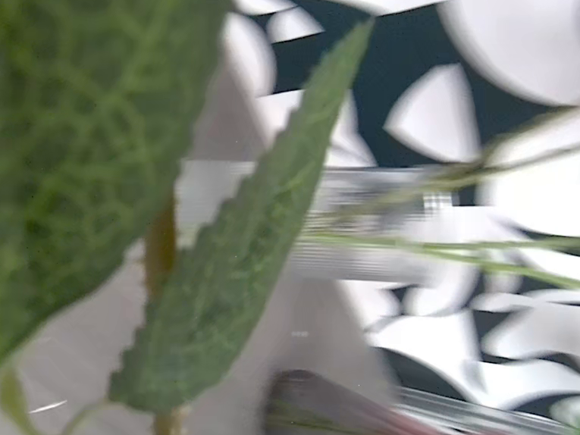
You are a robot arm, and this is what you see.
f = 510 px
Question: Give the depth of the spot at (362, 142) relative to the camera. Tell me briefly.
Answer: Close to 58.3 centimetres.

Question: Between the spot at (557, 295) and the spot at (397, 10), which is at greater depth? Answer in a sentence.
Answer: I'd go with the spot at (557, 295).

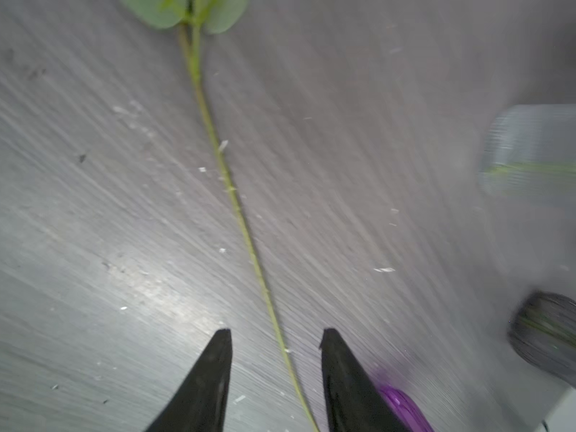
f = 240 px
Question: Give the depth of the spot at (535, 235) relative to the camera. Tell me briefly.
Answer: Close to 33.8 centimetres.

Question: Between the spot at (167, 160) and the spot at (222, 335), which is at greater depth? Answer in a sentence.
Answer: I'd go with the spot at (167, 160).

